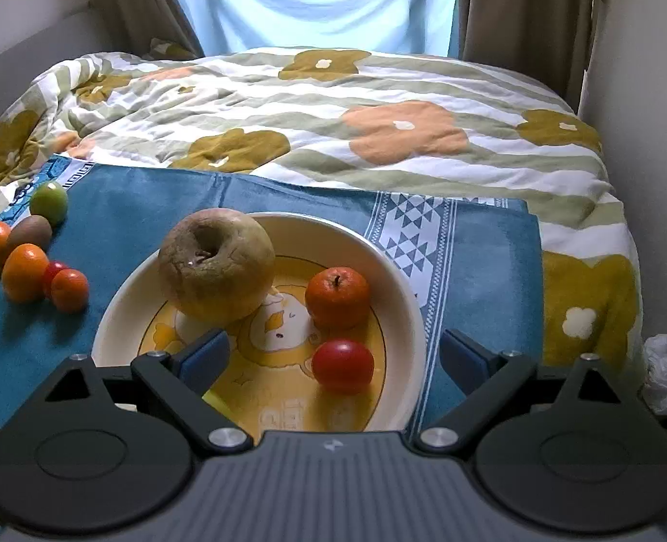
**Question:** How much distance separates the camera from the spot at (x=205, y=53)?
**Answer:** 1.501 m

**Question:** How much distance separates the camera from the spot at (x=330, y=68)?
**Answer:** 0.993 m

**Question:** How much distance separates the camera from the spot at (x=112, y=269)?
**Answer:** 0.282 m

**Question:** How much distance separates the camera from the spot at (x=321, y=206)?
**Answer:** 0.318 m

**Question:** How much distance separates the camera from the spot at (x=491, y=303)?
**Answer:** 0.229 m

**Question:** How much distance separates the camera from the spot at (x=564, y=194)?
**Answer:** 0.545 m

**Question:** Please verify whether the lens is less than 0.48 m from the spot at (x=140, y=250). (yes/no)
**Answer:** yes

